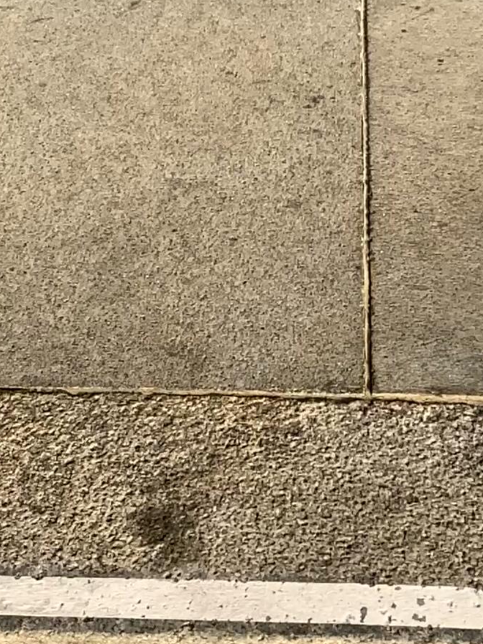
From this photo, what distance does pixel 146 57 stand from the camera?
2168 mm

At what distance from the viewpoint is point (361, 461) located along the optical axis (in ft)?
4.32

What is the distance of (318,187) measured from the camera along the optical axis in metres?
1.78

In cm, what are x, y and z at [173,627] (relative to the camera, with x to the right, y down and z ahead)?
(-7, 30, 117)

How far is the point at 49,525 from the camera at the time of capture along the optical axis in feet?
4.17

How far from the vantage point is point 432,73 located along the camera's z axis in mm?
2064

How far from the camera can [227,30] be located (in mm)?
2254

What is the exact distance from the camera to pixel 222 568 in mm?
1217

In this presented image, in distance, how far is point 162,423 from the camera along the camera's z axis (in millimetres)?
1380

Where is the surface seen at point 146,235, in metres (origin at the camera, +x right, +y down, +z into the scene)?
(-0.14, -0.13, 1.69)

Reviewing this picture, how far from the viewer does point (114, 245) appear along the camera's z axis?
1.67 metres

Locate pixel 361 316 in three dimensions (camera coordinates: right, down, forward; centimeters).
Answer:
(16, -1, 152)
